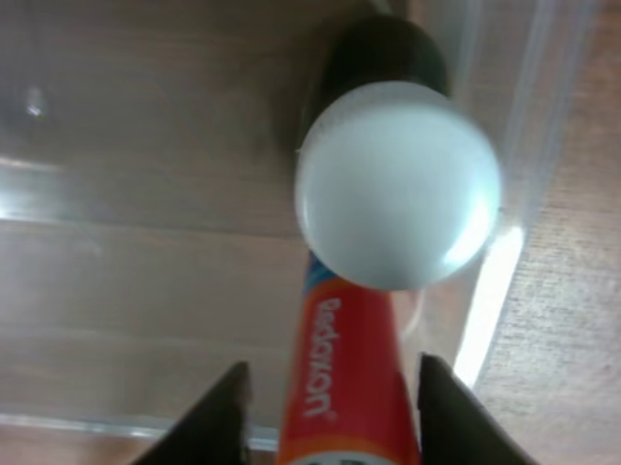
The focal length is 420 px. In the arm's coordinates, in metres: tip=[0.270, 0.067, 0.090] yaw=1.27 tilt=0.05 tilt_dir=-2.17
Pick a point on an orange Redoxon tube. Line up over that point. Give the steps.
Orange Redoxon tube: at (346, 421)
Spot straight below the gripper: (330, 218)
Error right in the image ≈ 0.006 m
Error up in the image ≈ 0.012 m, after correcting for the viewing angle (in raw pixels, the point is below the landing spot)
Image right, in the arm's axes = (cos(yaw), sin(yaw)) = (cos(1.27), sin(1.27)) = (0.296, 0.955)
Image up, in the arm's axes = (-sin(yaw), cos(yaw)) = (-0.955, 0.296)
Move = error right · image right + error up · image up = 0.006 · (0.296, 0.955) + 0.012 · (-0.955, 0.296) = (-0.010, 0.009) m
Goal = tip + move = (0.270, 0.067) + (-0.010, 0.009) = (0.260, 0.076) m
Distance to move = √((-0.010)² + 0.009²) = 0.013 m
Lined up before the move (within 0.02 m)? 0.013 < 0.02, so yes
